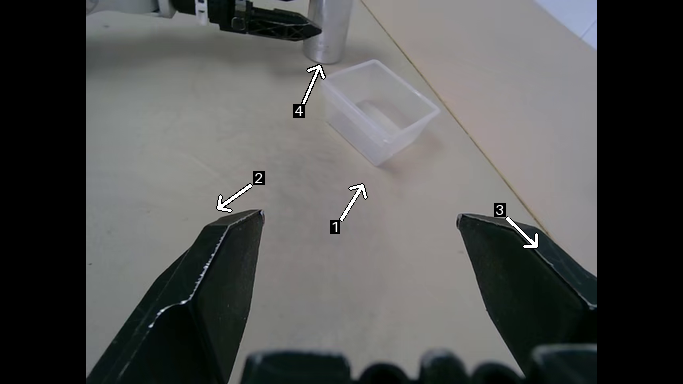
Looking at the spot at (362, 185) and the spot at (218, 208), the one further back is the spot at (362, 185).
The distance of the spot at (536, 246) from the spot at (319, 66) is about 0.350 metres.
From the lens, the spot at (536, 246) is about 0.070 metres away.
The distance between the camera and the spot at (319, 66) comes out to 0.373 metres.
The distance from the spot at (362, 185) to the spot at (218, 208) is 0.122 metres.
